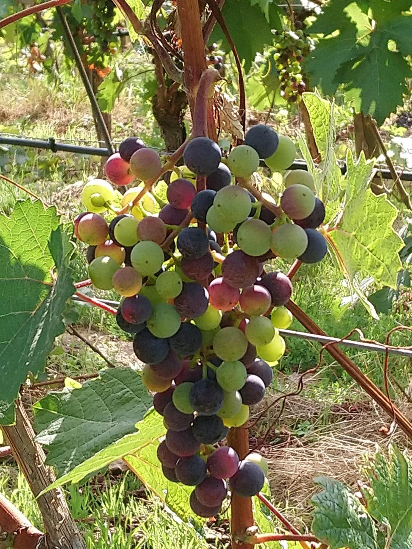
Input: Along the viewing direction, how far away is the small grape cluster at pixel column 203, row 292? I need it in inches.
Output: 14.1in.
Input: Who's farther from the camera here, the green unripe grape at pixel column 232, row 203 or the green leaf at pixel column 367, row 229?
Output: It would be the green leaf.
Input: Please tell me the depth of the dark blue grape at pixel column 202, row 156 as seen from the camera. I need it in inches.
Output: Close to 13.4in.
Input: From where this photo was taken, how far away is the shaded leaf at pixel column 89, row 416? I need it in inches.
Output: I'd say 17.3in.
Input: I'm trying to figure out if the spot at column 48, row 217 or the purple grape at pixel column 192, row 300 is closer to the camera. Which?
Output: Closer: the purple grape at pixel column 192, row 300
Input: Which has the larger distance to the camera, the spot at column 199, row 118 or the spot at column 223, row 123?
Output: The farther one is the spot at column 223, row 123.
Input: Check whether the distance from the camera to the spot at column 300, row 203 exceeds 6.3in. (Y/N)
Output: Y
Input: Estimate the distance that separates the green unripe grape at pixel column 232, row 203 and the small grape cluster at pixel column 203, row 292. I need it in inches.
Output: Just about 1.6in.
